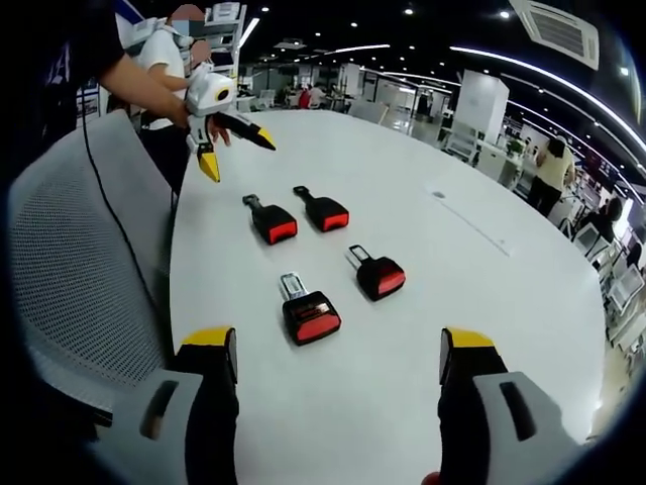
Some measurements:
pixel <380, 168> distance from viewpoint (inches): 25.3
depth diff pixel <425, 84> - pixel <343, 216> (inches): 169.0
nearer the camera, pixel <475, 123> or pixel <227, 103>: pixel <227, 103>
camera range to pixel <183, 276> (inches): 9.7
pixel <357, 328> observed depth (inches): 9.0
